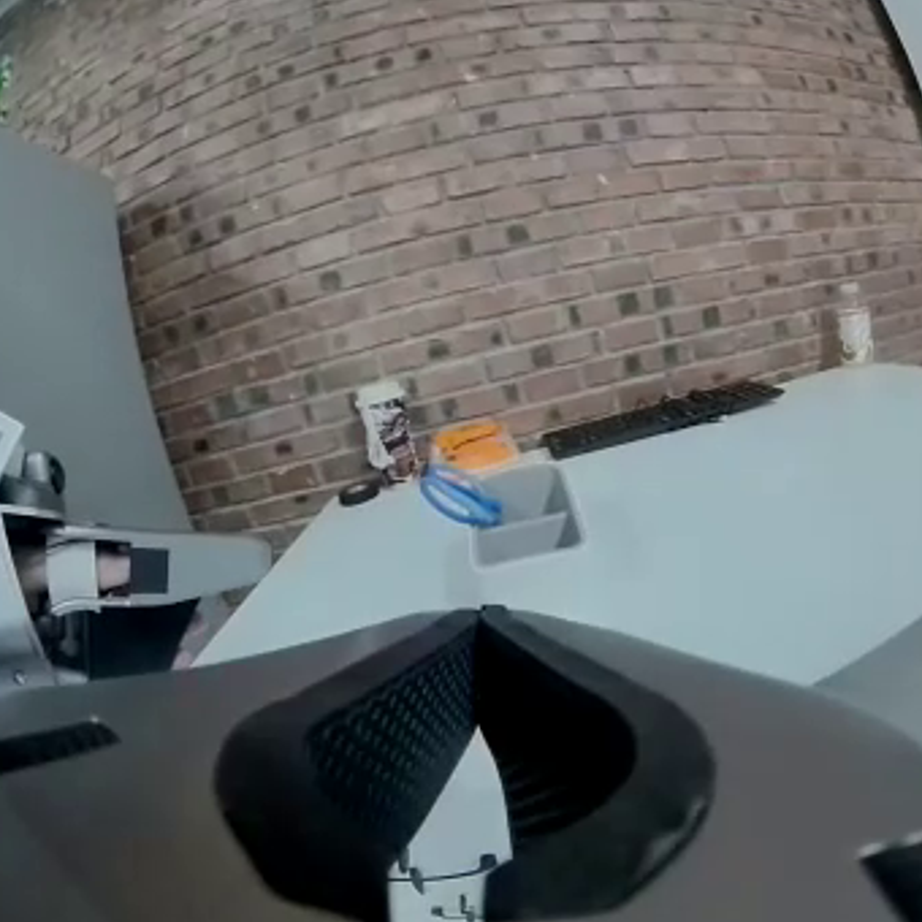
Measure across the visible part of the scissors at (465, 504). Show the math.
Actual size ≈ 7.7 cm
Edges: (424, 470), (493, 527)
Apparent size = sqrt((493 - 424)^2 + (527 - 470)^2) = 89 px
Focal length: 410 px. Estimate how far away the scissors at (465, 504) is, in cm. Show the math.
Distance = focal length * actual size / apparent size = 410 * 7.7 / 89 = 35.5 cm
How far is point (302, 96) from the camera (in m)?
0.664
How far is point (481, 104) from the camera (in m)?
0.684
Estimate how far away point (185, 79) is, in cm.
63.7
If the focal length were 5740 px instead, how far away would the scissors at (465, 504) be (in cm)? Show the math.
Distance = focal length * actual size / apparent size = 5740 * 7.7 / 89 = 496.6 cm
